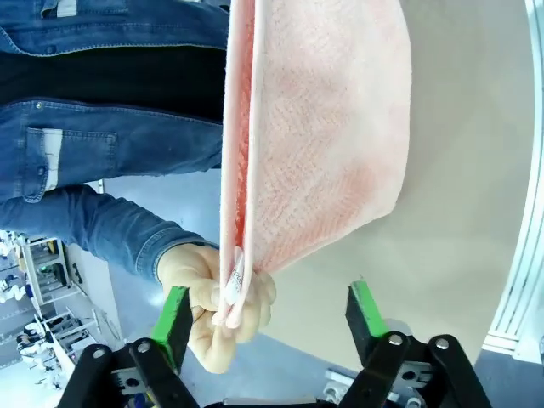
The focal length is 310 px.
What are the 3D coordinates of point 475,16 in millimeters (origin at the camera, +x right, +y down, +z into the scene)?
(375, -353, 395)

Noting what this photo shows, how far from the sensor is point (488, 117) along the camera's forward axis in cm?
43.2

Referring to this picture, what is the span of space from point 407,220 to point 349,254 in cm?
14.5

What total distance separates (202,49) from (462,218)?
585mm

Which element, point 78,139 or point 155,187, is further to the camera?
point 155,187

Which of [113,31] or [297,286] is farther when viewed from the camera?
[297,286]

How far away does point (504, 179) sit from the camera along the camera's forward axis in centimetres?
43.5

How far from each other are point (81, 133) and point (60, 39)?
162mm

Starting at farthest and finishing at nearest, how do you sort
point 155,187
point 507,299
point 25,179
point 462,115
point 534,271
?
point 155,187, point 507,299, point 534,271, point 462,115, point 25,179

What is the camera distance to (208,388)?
103.00 inches

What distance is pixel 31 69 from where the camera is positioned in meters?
0.335

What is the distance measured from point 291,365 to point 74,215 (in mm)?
1930

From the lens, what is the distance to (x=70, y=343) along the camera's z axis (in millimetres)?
3582

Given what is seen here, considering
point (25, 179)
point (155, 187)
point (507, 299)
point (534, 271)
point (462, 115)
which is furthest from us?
point (155, 187)

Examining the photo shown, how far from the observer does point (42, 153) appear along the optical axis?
0.389 metres

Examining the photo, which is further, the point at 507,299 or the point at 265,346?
the point at 265,346

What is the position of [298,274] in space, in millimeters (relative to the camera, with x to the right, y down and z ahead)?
(65, 154, 715)

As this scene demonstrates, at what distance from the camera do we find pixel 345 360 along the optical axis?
0.685 m

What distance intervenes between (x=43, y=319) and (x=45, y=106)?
4972 mm

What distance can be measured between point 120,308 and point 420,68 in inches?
153.39

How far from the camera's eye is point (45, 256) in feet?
13.802

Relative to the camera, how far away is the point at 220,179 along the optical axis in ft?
6.552

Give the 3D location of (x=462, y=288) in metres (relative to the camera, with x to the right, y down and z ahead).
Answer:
(0.374, 0.155, 0.508)
